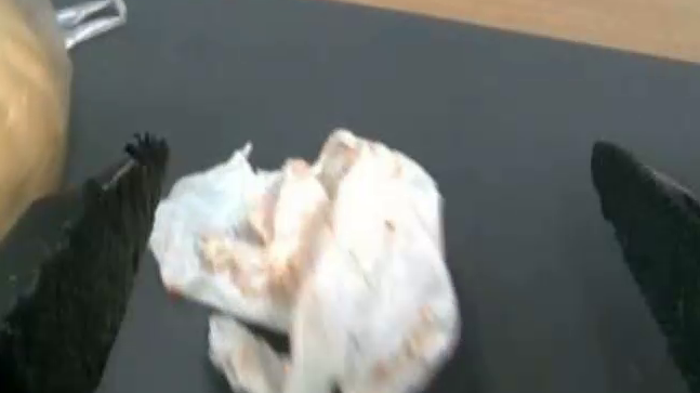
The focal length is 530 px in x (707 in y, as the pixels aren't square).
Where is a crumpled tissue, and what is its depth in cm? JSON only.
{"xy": [317, 271], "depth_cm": 13.3}
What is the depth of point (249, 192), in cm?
15.7
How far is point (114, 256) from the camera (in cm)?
10.2
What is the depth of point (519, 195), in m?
0.193
